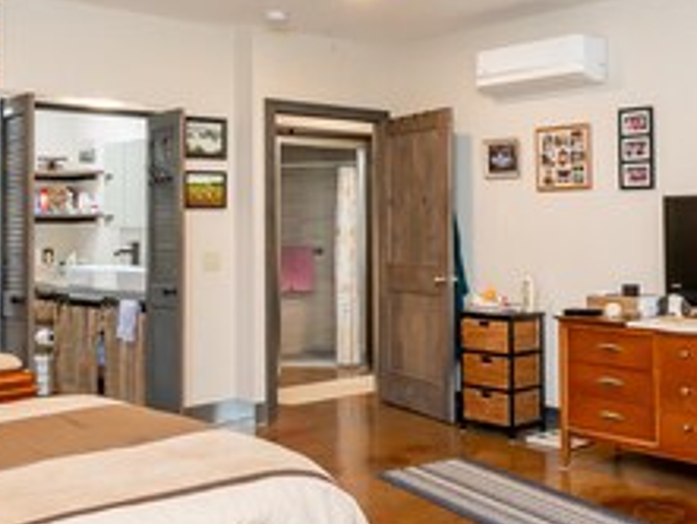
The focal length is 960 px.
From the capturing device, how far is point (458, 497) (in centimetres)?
450

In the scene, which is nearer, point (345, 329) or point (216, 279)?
point (216, 279)

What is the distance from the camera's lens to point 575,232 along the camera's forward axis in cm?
577

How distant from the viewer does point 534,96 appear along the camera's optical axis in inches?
233

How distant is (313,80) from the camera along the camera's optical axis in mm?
6538

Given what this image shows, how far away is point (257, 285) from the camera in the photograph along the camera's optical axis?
20.7ft

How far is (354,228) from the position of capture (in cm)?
885

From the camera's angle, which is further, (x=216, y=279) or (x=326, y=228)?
(x=326, y=228)

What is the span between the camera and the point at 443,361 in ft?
20.6

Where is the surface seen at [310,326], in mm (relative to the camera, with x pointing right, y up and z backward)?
(-320, -592, -9159)

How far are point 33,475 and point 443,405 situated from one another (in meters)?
3.91

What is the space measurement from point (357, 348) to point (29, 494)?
648 cm

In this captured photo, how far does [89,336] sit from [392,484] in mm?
2615

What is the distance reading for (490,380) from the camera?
5.81m

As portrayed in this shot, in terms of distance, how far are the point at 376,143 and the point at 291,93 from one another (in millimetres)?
784

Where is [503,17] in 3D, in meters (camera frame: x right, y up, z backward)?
(1.01, 1.58, -6.03)

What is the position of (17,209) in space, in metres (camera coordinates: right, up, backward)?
(-1.74, 0.29, -5.36)

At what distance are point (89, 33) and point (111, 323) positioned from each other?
1.81 meters

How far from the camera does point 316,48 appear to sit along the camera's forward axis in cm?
655

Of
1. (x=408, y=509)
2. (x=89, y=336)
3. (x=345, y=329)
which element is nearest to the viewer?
(x=408, y=509)

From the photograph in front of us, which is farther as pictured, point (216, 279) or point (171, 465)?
point (216, 279)

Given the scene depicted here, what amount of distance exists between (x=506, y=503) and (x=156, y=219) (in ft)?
9.39

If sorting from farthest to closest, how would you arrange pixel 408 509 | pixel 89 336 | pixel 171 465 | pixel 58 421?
pixel 89 336, pixel 408 509, pixel 58 421, pixel 171 465
